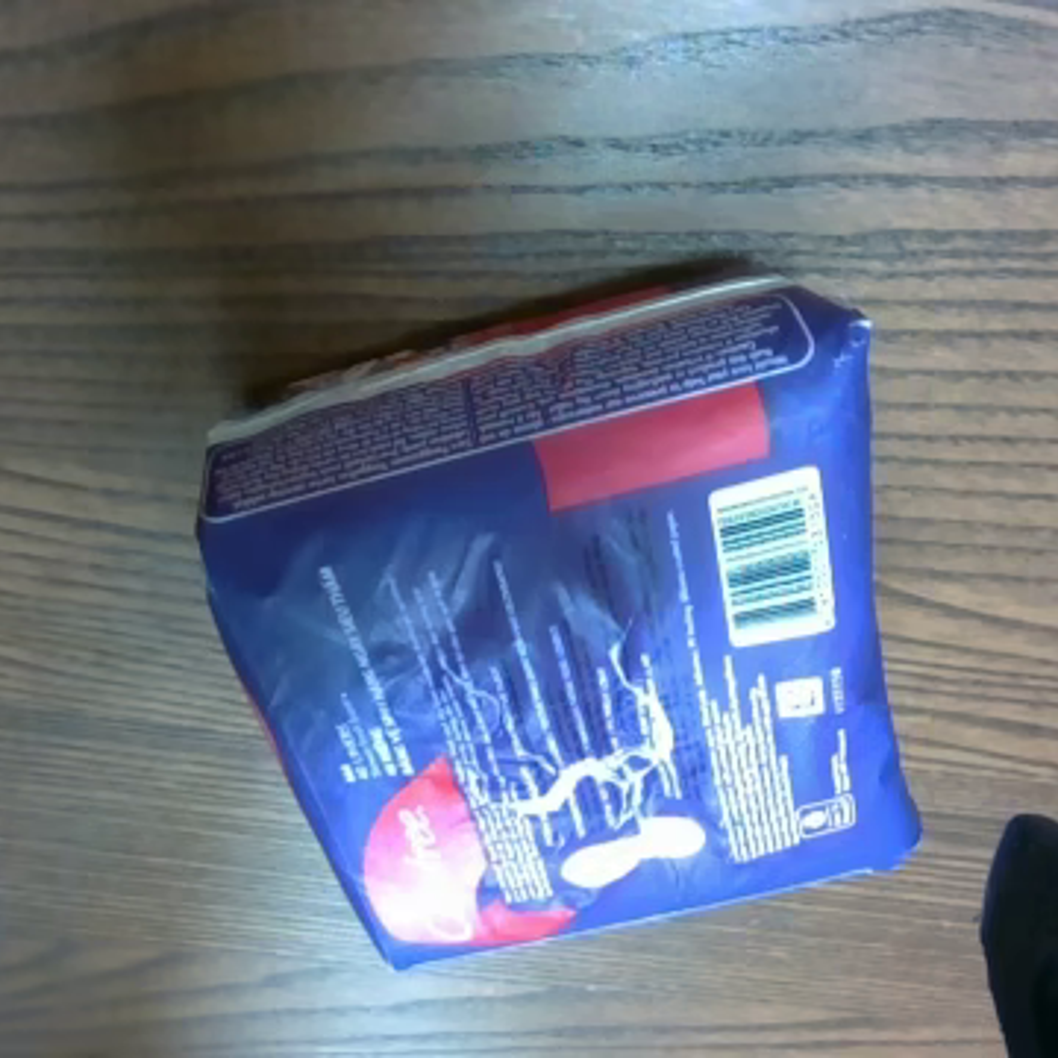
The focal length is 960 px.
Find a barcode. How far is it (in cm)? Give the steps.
Location: (768, 512)
Endpoints: (721, 564), (825, 550)
Apparent size = √((825 - 721)² + (564 - 550)²) = 105 px
Physical size ≈ 1.8 cm
Distance = focal length · physical size / apparent size = 960 · 1.8 / 105 = 16.5 cm
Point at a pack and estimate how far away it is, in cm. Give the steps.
Location: (533, 527)
Endpoints: (249, 687), (870, 558)
Apparent size = √((870 - 249)² + (687 - 558)²) = 634 px
Physical size ≈ 11.4 cm
Distance = focal length · physical size / apparent size = 960 · 11.4 / 634 = 17.3 cm
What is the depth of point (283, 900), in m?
0.28
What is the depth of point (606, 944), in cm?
29.6
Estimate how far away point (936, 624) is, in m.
0.24
